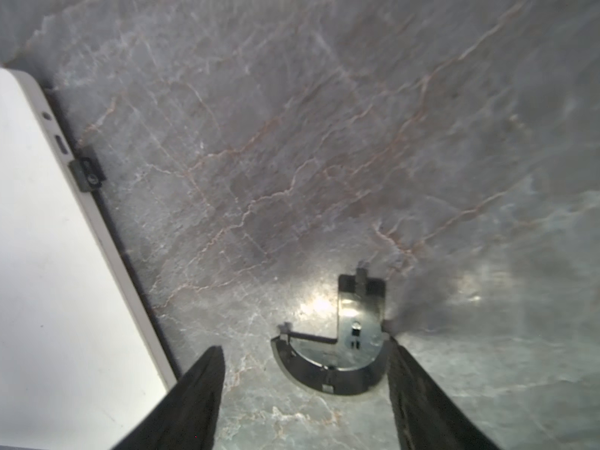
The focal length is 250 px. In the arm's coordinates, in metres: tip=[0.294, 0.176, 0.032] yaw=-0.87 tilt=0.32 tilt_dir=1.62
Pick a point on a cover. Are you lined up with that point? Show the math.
Cover: at (331, 374)
Going straight down, the gripper lands at: (317, 325)
Error right in the image ≈ 0.007 m
Error up in the image ≈ -0.023 m
Image right, in the arm's axes = (cos(yaw), sin(yaw)) = (cos(-0.87), sin(-0.87)) = (0.645, -0.764)
Image up, in the arm's axes = (-sin(yaw), cos(yaw)) = (0.764, 0.645)
Move = error right × image right + error up × image up = 0.007 × (0.645, -0.764) + (-0.023) × (0.764, 0.645) = (-0.013, -0.020) m
New position = tip + move = (0.294, 0.176) + (-0.013, -0.020) = (0.281, 0.156) m
Distance to move = √((-0.013)² + (-0.020)²) = 0.024 m
Lined up (within 0.02 m)? 0.024 ≥ 0.02, so no
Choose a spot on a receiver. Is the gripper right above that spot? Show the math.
Receiver: at (87, 174)
Going straight down, the gripper lands at: (317, 325)
Error right in the image ≈ -0.111 m
Error up in the image ≈ 0.061 m
Image right, in the arm's axes = (cos(yaw), sin(yaw)) = (cos(-0.87), sin(-0.87)) = (0.645, -0.764)
Image up, in the arm's axes = (-sin(yaw), cos(yaw)) = (0.764, 0.645)
Move = error right × image right + error up × image up = -0.111 × (0.645, -0.764) + 0.061 × (0.764, 0.645) = (-0.025, 0.124) m
New position = tip + move = (0.294, 0.176) + (-0.025, 0.124) = (0.269, 0.300) m
Distance to move = √((-0.025)² + 0.124²) = 0.126 m
Lined up (within 0.02 m)? 0.126 ≥ 0.02, so no
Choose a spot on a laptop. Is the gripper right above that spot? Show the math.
Laptop: at (19, 253)
Going straight down, the gripper lands at: (317, 325)
Error right in the image ≈ -0.168 m
Error up in the image ≈ 0.018 m
Image right, in the arm's axes = (cos(yaw), sin(yaw)) = (cos(-0.87), sin(-0.87)) = (0.645, -0.764)
Image up, in the arm's axes = (-sin(yaw), cos(yaw)) = (0.764, 0.645)
Move = error right × image right + error up × image up = -0.168 × (0.645, -0.764) + 0.018 × (0.764, 0.645) = (-0.095, 0.140) m
New position = tip + move = (0.294, 0.176) + (-0.095, 0.140) = (0.199, 0.316) m
Distance to move = √((-0.095)² + 0.140²) = 0.169 m
Lined up (within 0.02 m)? 0.169 ≥ 0.02, so no
